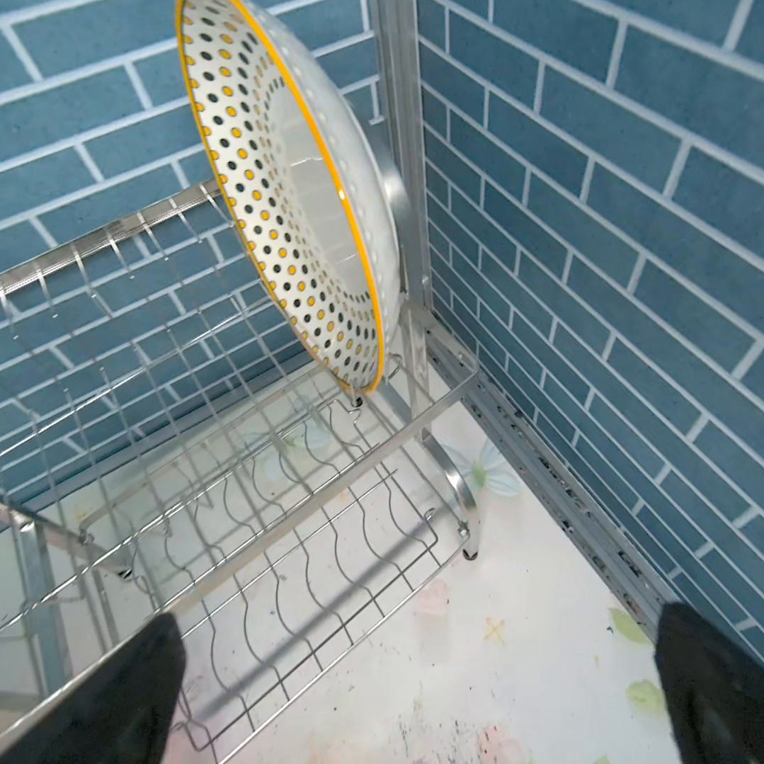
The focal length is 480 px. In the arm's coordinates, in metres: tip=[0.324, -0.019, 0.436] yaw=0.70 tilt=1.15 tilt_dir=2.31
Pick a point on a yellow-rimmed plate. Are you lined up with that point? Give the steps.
Yellow-rimmed plate: pixel (287, 146)
Where the gripper would land if lowered straight down: (449, 739)
Error right in the picture ≈ -0.082 m
Error up in the picture ≈ 0.257 m
Picture right, in the arm's axes = (cos(yaw), sin(yaw)) = (cos(0.70), sin(0.70)) = (0.765, 0.644)
Picture up, in the arm's axes = (-sin(yaw), cos(yaw)) = (-0.644, 0.765)
Move = error right × picture right + error up × picture up = -0.082 × (0.765, 0.644) + 0.257 × (-0.644, 0.765) = (-0.228, 0.144) m
New position = tip + move = (0.324, -0.019) + (-0.228, 0.144) = (0.096, 0.125) m
Distance to move = √((-0.228)² + 0.144²) = 0.270 m
Lined up (within 0.02 m)? 0.270 ≥ 0.02, so no
